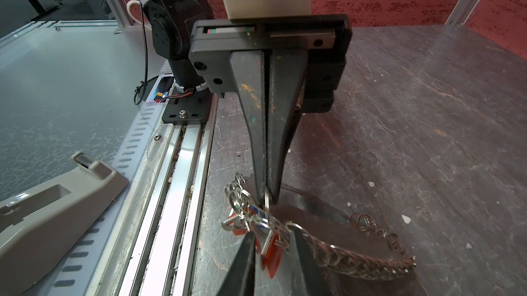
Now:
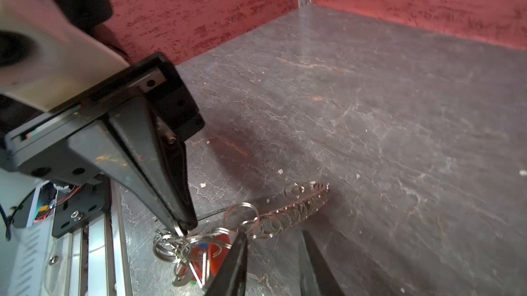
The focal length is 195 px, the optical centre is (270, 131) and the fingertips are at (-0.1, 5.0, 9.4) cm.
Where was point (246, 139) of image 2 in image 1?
[344, 132]
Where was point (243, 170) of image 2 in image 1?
[331, 160]
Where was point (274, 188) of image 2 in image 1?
[360, 196]
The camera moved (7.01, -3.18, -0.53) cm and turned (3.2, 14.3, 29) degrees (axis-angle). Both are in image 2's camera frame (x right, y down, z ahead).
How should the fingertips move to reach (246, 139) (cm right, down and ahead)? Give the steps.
Match in image 1: (344, 132)
Lens distortion: small
Corrected for the turn = (344, 132) rotated by (-3.2, -14.3, -29) degrees = (288, 120)
Disparity in x = 288 - 246 = 42 px
Pixels from centre = 288 - 270 = 18 px
Depth = (focal length · move right - pixels from centre · move ahead) / disparity = (195 · 7.01 - 18 · (-0.53)) / 42 = (1366.95 - (-9.54)) / 42 = 1376.49 / 42 = 32.8 cm
Right of the camera ≈ -3.9 cm
Down from the camera ≈ 1.2 cm
Offset = (right, down, depth) - fingertips = (-3.9, 1.2, 32.8) - (-0.1, 5.0, 9.4) = (-3.8, -3.8, 23.4) cm
If I closed now, would that point be between the fingertips? no
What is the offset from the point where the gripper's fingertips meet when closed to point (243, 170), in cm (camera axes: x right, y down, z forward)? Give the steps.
Match in image 1: (331, 160)
Lens distortion: small
Corrected for the turn = (331, 160) rotated by (-3.2, -14.3, -29) degrees = (291, 149)
Disparity in x = 291 - 243 = 48 px
Pixels from centre = 291 - 270 = 21 px
Depth = (focal length · move right - pixels from centre · move ahead) / disparity = (195 · 7.01 - 21 · (-0.53)) / 48 = (1366.95 - (-11.13)) / 48 = 1378.08 / 48 = 28.7 cm
Right of the camera ≈ -3.9 cm
Down from the camera ≈ 5.4 cm
Offset = (right, down, depth) - fingertips = (-3.9, 5.4, 28.7) - (-0.1, 5.0, 9.4) = (-3.8, 0.4, 19.3) cm
If I closed now, would that point be between the fingertips? no
